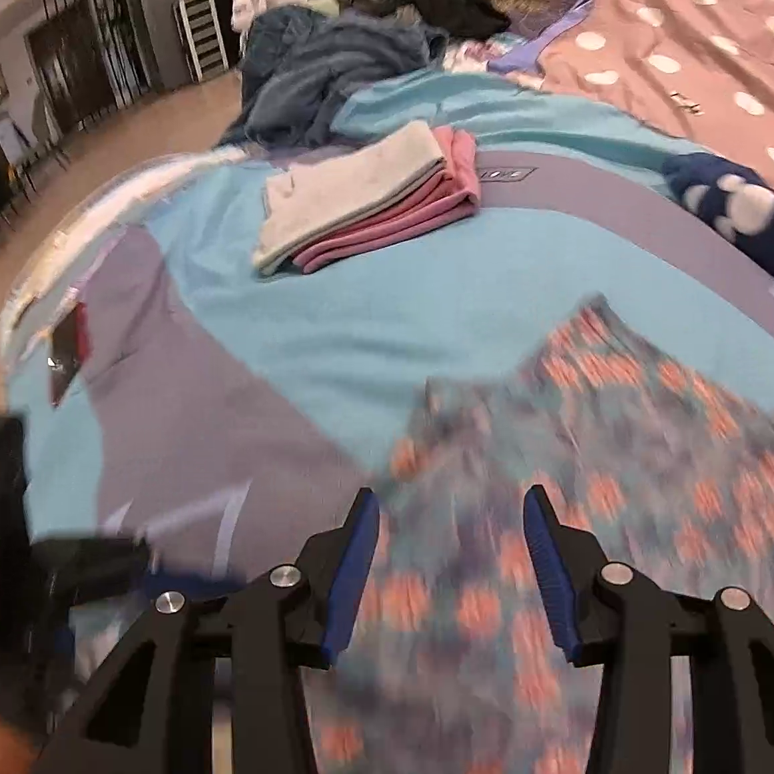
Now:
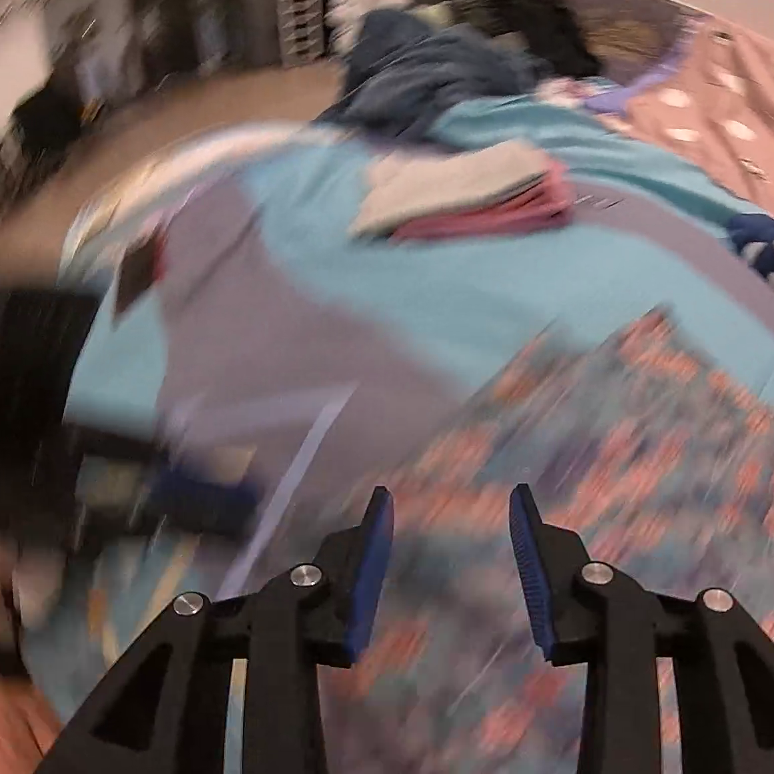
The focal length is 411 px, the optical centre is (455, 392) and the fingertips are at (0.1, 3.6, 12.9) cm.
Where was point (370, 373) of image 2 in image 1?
[274, 447]
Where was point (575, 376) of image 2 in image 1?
[490, 414]
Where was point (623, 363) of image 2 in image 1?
[547, 382]
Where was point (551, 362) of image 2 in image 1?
[459, 404]
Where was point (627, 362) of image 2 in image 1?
[552, 379]
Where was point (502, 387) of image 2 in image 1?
[402, 450]
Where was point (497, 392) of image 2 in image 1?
[397, 458]
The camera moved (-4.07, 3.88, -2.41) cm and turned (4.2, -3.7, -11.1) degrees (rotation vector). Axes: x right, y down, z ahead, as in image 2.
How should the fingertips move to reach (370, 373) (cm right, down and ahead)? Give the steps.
Match in image 1: (274, 447)
Lens distortion: too large to triangulate
Depth ~ 23.7 cm
Right of the camera = (x - centre x) * depth / focal length = (370 - 455) * 23.7 / 411 = -4.9 cm
Down from the camera = (y - centre y) * depth / focal length = (373 - 392) * 23.7 / 411 = -1.1 cm
From the fingertips = (right, down, depth) - fingertips = (-4.9, -1.1, 23.7) - (0.1, 3.6, 12.9) = (-5.0, -4.7, 10.8) cm
Between the fingers? no
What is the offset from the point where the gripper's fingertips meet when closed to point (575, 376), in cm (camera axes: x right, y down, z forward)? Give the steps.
Match in image 1: (490, 414)
Lens distortion: small
Corrected for the turn = (490, 414) rotated by (-4.2, 3.7, 11.1) degrees = (509, 454)
Disparity in y = 454 - 376 = 78 px
Pixels from centre = 454 - 392 = 62 px
Depth = (focal length * move down - pixels from centre * move ahead) / disparity = (411 * 3.88 - 62 * (-2.41)) / 78 = (1594.68 - (-149.42)) / 78 = 1744.1 / 78 = 22.4 cm
Right of the camera ~ 6.7 cm
Down from the camera ~ -0.9 cm
From the fingertips = (right, down, depth) - fingertips = (6.7, -0.9, 22.4) - (0.1, 3.6, 12.9) = (6.6, -4.5, 9.5) cm
Between the fingers? no
